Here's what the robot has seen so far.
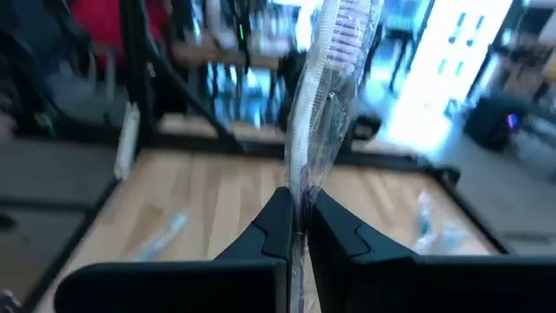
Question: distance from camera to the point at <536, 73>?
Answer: It's about 288 centimeters away.

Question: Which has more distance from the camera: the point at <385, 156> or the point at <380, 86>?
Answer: I think the point at <380, 86>.

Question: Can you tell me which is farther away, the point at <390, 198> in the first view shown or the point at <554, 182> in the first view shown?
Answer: My answer is the point at <554, 182> in the first view shown.

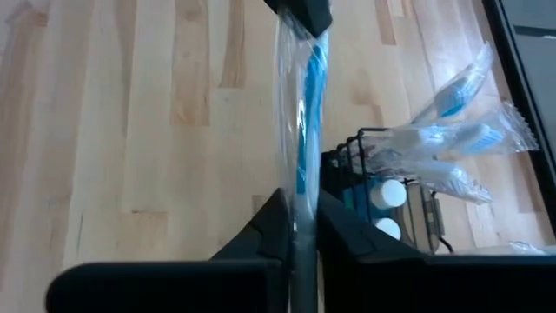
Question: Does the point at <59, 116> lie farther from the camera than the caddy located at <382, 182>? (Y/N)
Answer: Y.

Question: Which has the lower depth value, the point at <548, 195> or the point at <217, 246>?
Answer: The point at <217, 246> is nearer the lens.

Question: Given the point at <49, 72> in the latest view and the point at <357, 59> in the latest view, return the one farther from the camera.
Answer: The point at <357, 59> in the latest view.

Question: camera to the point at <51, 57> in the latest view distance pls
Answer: 30 centimeters, roughly.

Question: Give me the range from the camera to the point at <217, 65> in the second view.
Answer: Roughly 34 centimeters from the viewpoint.

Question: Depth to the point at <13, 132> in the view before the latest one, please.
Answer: It's roughly 62 centimeters from the lens.

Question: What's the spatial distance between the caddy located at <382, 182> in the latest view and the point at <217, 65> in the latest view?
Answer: Roughly 23 centimeters.

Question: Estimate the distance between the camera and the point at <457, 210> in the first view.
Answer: I'd estimate 62 centimeters.

